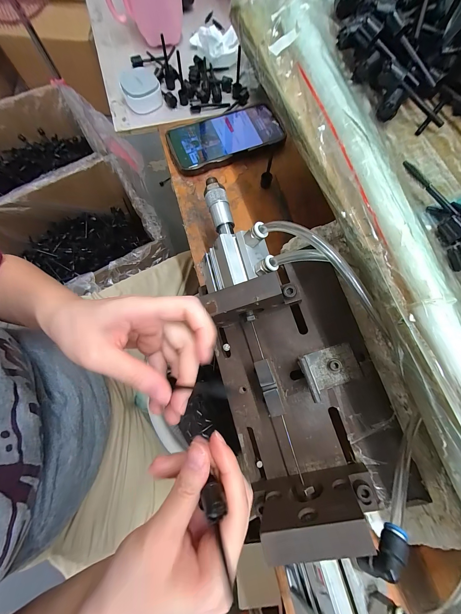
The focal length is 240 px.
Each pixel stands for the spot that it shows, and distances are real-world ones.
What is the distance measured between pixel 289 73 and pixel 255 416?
31.7cm

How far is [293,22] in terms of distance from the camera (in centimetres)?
20.7

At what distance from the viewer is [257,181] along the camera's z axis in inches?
13.36

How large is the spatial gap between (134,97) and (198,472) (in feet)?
1.554

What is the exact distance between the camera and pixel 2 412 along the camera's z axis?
202 mm

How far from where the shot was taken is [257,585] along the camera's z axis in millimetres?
642

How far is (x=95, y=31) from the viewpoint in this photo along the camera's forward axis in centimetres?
41.4

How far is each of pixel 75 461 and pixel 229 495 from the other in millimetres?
245

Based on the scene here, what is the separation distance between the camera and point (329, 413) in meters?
0.226

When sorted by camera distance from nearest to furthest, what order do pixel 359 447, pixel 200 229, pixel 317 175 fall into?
1. pixel 317 175
2. pixel 359 447
3. pixel 200 229

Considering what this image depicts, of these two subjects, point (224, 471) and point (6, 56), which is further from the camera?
point (6, 56)

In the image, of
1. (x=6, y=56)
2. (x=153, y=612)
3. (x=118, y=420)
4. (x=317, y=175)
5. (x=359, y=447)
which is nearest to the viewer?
(x=153, y=612)

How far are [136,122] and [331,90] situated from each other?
0.998ft

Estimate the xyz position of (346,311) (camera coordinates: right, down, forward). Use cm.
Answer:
(11.7, 0.4, 24.0)

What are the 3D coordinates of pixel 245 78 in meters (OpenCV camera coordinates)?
(0.023, -0.352, 0.366)

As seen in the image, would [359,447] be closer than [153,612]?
No

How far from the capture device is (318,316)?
24.5 centimetres

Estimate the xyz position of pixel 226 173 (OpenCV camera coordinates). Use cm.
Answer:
(-0.5, -19.4, 34.5)

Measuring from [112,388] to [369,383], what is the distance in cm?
35.8

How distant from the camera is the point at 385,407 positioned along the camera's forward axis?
215mm

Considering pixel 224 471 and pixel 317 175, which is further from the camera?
pixel 317 175

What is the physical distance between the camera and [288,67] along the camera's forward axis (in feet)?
0.683

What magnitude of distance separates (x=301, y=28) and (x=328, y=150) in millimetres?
119
